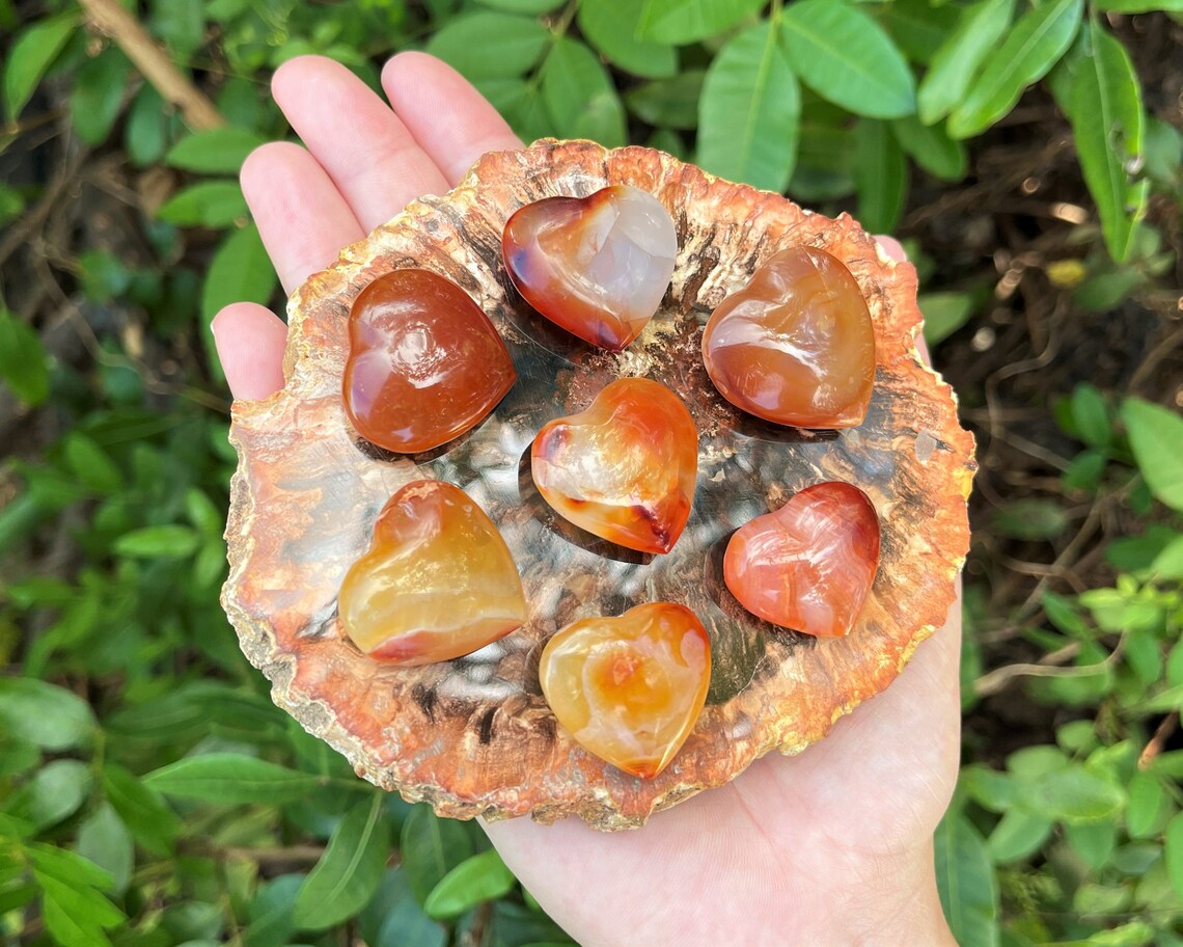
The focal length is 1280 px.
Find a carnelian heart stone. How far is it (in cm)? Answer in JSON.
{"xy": [432, 580], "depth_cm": 20.9}
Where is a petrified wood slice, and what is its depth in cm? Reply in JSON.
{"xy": [567, 567], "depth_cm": 22.8}
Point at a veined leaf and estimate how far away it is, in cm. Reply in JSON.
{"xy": [1108, 136], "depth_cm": 24.4}
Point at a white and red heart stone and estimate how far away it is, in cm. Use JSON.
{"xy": [593, 262], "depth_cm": 22.5}
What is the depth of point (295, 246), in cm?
27.9
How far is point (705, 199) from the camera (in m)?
0.244
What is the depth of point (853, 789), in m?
0.248
